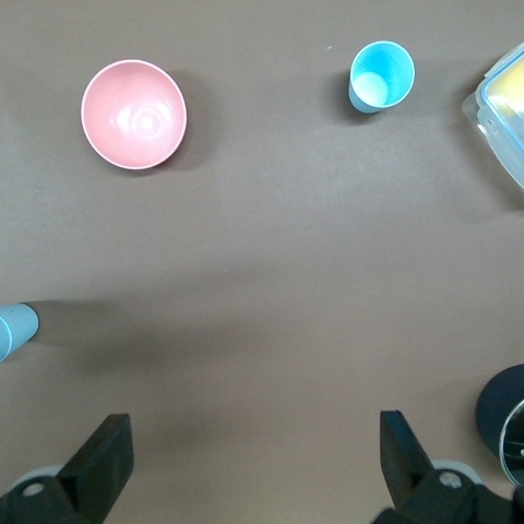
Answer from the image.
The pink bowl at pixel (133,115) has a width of 13.1 cm.
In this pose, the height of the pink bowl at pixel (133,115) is 4.4 cm.
